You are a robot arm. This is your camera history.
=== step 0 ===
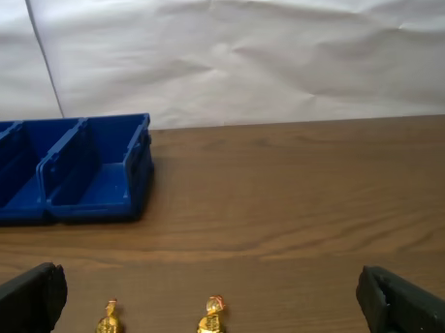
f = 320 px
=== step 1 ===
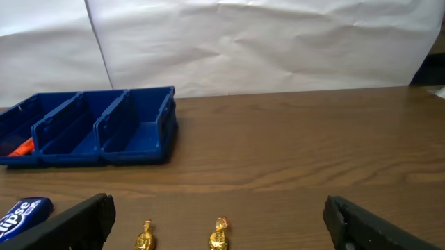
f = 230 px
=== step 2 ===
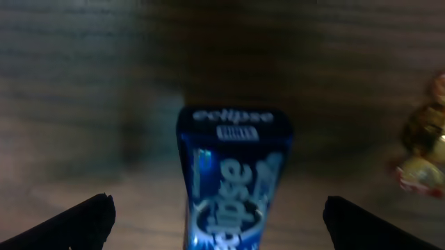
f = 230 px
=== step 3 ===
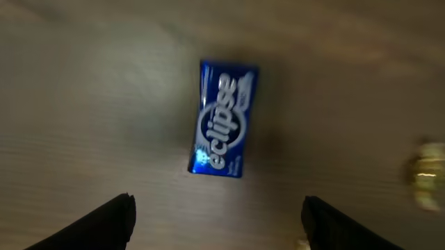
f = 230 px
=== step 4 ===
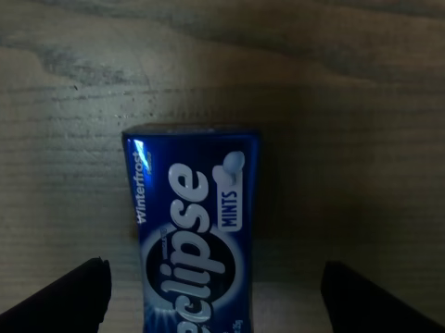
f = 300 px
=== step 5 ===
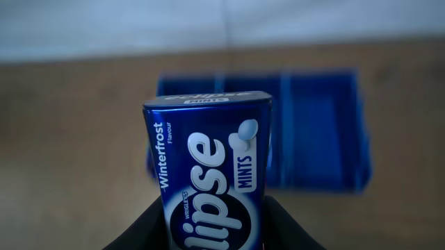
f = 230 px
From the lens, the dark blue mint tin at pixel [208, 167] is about 6.5 centimeters away.
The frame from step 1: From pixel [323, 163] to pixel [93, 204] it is 35.3 centimeters.
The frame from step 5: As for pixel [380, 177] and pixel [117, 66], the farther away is pixel [117, 66].
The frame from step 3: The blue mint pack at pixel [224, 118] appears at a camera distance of 14.6 centimeters.
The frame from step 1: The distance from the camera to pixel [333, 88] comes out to 61.3 centimeters.
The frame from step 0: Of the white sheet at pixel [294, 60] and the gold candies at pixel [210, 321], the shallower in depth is the gold candies.
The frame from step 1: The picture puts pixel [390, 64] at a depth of 57.2 centimeters.
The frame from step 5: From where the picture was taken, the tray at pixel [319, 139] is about 37.7 centimeters away.
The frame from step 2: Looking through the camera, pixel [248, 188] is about 8.3 centimeters away.
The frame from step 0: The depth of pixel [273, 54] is 55.4 centimeters.
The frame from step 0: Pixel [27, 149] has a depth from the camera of 47.2 centimeters.
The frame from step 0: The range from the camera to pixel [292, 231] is 35.7 centimeters.
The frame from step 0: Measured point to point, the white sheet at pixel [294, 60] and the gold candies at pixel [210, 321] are 45.9 centimeters apart.
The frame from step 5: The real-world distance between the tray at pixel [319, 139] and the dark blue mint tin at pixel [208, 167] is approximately 35.5 centimeters.
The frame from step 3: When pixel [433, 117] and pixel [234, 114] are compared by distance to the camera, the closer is pixel [234, 114].
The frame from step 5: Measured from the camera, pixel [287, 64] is 44.0 centimeters away.
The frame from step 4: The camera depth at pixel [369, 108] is 10.3 centimeters.
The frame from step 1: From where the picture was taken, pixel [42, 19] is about 51.6 centimeters away.
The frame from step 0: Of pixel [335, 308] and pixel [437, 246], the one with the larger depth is pixel [437, 246].
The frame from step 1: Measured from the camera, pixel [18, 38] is 53.7 centimeters away.
